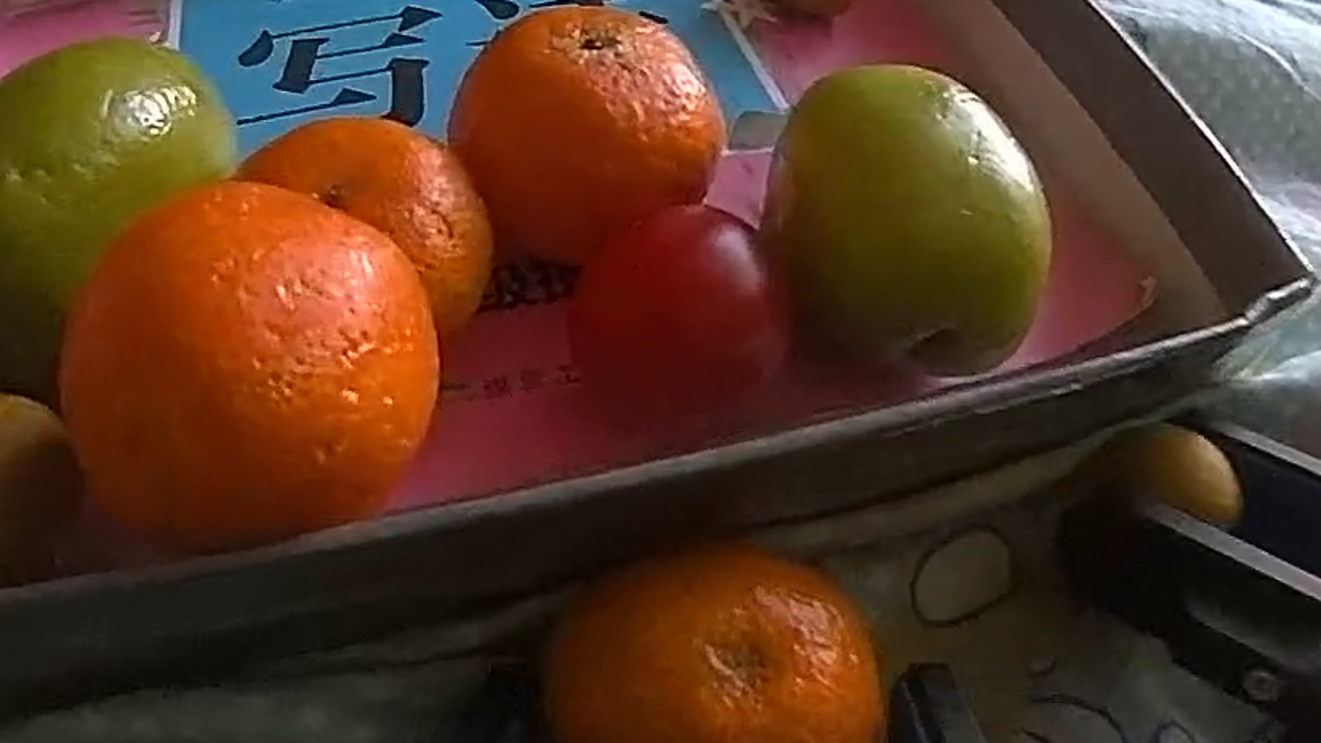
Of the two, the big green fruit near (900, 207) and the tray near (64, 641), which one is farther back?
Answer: The big green fruit.
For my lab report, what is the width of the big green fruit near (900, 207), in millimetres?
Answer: 40 millimetres.
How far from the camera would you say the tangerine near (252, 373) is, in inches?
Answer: 3.1 inches.
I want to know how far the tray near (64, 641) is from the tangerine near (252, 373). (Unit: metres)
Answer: 0.039 metres.
